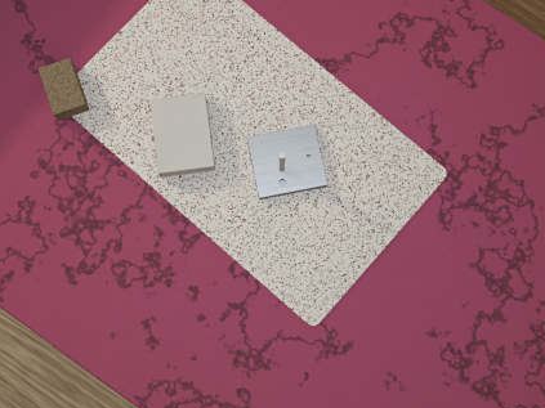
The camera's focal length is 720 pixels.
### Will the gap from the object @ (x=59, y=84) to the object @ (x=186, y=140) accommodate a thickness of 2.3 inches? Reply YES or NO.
YES

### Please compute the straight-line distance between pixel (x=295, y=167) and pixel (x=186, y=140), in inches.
5.8

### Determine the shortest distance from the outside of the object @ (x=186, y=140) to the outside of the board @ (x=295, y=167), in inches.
1.8

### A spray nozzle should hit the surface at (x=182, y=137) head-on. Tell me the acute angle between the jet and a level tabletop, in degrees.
90

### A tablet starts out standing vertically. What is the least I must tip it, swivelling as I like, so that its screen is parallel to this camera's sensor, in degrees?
77

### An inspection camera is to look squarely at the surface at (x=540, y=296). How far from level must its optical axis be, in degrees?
90

